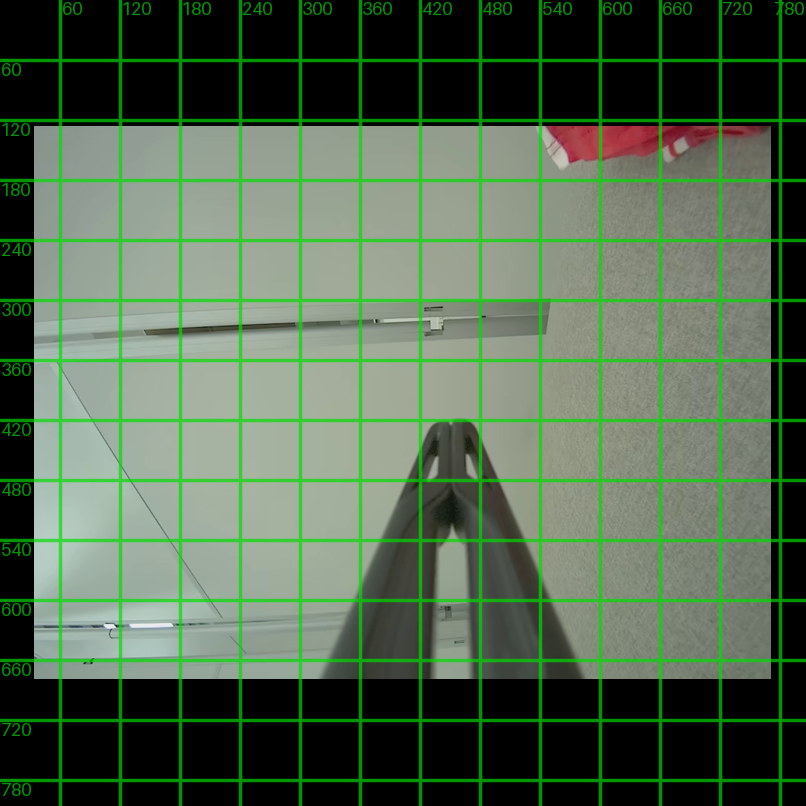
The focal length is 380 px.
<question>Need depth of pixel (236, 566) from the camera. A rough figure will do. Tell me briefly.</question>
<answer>The depth is 114 cm.</answer>
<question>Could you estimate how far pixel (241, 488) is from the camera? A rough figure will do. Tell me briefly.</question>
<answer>96 cm or so.</answer>
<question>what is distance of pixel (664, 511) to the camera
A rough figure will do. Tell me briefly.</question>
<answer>Looks like 19 cm.</answer>
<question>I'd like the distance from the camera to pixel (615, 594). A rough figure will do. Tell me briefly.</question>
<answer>Close to 25 cm.</answer>
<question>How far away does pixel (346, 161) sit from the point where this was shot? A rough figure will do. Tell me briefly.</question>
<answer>Looks like 58 cm.</answer>
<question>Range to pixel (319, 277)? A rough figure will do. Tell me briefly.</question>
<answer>It's roughly 69 cm from the lens.</answer>
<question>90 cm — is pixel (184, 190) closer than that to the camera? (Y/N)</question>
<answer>Y</answer>
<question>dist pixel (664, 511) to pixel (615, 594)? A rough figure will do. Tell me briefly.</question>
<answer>The distance is about 10 cm.</answer>
